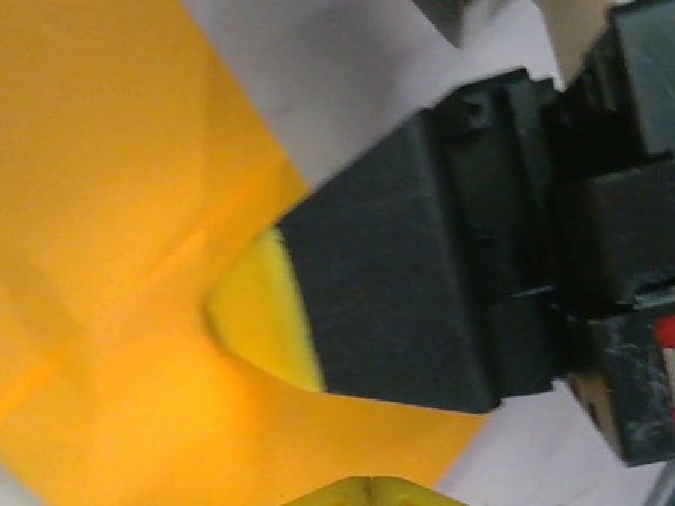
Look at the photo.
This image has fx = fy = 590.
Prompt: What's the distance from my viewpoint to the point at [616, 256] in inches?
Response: 3.2

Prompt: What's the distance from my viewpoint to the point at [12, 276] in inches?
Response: 4.9

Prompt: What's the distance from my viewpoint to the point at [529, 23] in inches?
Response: 9.1

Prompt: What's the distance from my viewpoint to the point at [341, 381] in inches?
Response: 4.6

